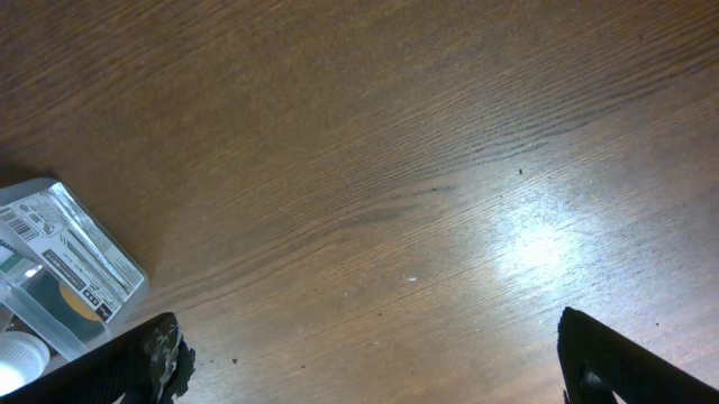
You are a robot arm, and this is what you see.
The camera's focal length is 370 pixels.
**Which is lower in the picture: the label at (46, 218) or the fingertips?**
the fingertips

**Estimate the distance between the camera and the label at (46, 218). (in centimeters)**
22.9

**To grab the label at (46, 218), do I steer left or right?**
left

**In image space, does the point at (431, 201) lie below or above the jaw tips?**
above

